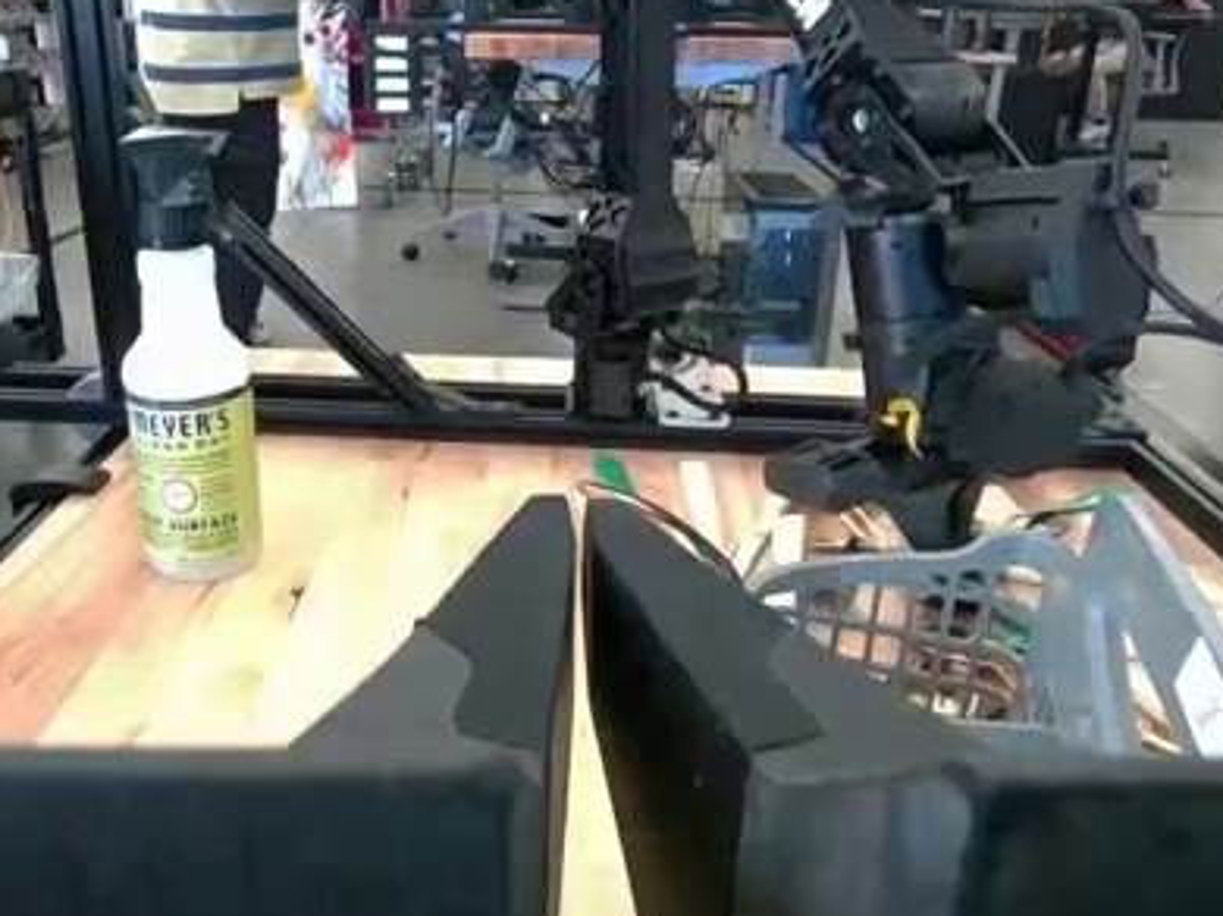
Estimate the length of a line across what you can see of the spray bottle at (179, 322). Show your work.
Actual span: about 24.4 cm
Endpoints: (156, 125), (210, 577)
Span in the image = sqrt((210 - 156)^2 + (577 - 125)^2) = 455 px
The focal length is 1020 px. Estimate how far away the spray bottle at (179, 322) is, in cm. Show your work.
Depth = focal length * actual span / span in the image = 1020 * 24.4 / 455 = 54.7 cm
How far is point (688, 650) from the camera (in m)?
0.071
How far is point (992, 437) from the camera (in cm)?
48.8
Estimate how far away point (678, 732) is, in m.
0.071
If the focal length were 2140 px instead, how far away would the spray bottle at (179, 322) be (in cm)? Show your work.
Depth = focal length * actual span / span in the image = 2140 * 24.4 / 455 = 114.8 cm
